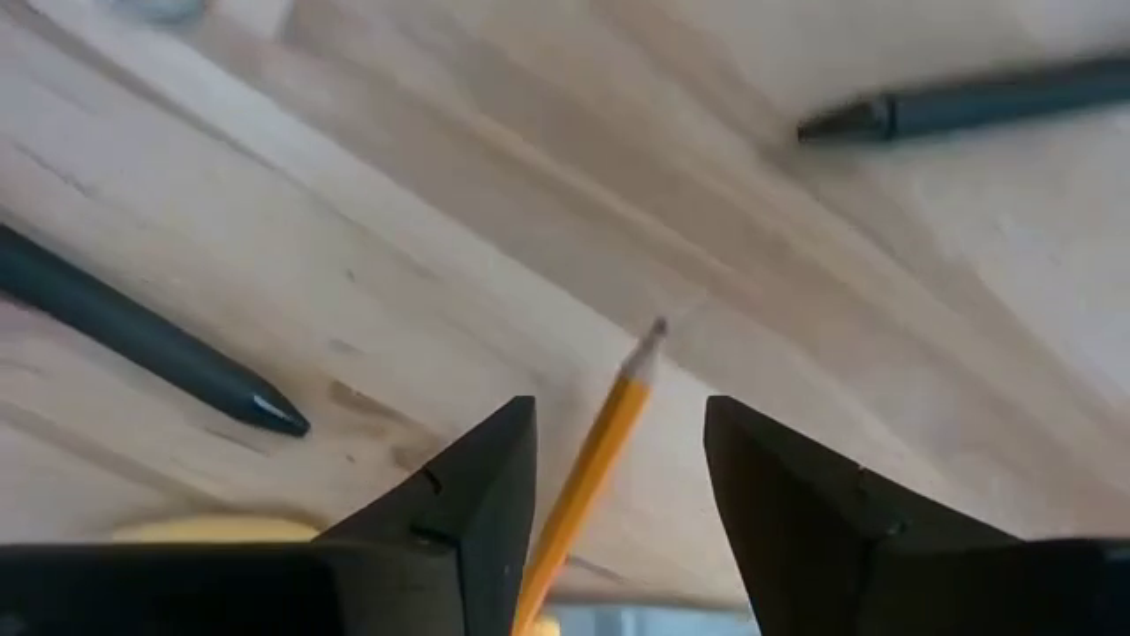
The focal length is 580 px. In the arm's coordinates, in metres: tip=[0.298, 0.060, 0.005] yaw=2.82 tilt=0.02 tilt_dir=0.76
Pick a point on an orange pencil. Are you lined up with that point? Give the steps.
Orange pencil: pixel (601, 440)
Going straight down, the gripper lands at: (625, 381)
Gap right in the image ≈ -0.005 m
Gap up in the image ≈ -0.012 m
Image right, in the arm's axes = (cos(yaw), sin(yaw)) = (cos(2.82), sin(2.82)) = (-0.949, 0.316)
Image up, in the arm's axes = (-sin(yaw), cos(yaw)) = (-0.316, -0.949)
Move = gap right × image right + gap up × image up = -0.005 × (-0.949, 0.316) + (-0.012) × (-0.316, -0.949) = (0.009, 0.010) m
New position = tip + move = (0.298, 0.060) + (0.009, 0.010) = (0.307, 0.070) m
Length of the move = √(0.009² + 0.010²) = 0.013 m
Lined up (within 0.02 m)? 0.013 < 0.02, so yes
